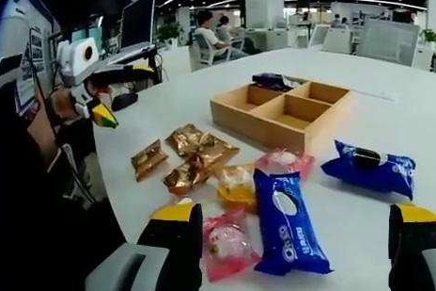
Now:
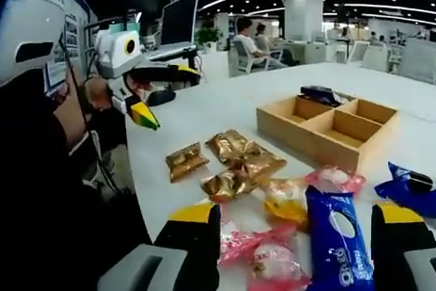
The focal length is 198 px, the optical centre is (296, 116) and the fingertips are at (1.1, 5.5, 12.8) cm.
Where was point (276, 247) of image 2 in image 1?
[227, 228]
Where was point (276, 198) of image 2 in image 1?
[228, 184]
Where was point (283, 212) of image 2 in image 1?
[233, 196]
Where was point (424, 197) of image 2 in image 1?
[372, 172]
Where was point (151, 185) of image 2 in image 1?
[120, 187]
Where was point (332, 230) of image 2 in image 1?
[275, 209]
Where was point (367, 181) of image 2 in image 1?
[316, 161]
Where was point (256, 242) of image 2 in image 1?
[211, 226]
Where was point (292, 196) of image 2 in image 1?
[242, 180]
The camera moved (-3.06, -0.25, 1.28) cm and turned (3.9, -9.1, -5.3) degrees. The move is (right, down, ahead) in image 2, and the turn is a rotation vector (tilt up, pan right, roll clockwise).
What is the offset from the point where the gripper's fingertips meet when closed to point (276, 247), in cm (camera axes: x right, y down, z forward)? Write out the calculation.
In image 1: (227, 228)
Lens distortion: too large to triangulate
Estimated depth ≈ 13.5 cm
Right of the camera ≈ -1.6 cm
Down from the camera ≈ 10.7 cm
From the fingertips = (right, down, depth) − fingertips = (-1.6, 10.7, 13.5) − (1.1, 5.5, 12.8) = (-2.7, 5.2, 0.7) cm
Would the fingertips close on that exact spot? no
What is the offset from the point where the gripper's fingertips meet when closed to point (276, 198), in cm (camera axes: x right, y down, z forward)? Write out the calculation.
In image 1: (228, 184)
Lens distortion: too large to triangulate
Estimated depth ≈ 19.5 cm
Right of the camera ≈ -2.1 cm
Down from the camera ≈ 8.6 cm
From the fingertips = (right, down, depth) − fingertips = (-2.1, 8.6, 19.5) − (1.1, 5.5, 12.8) = (-3.2, 3.1, 6.7) cm
Would the fingertips close on that exact spot? no
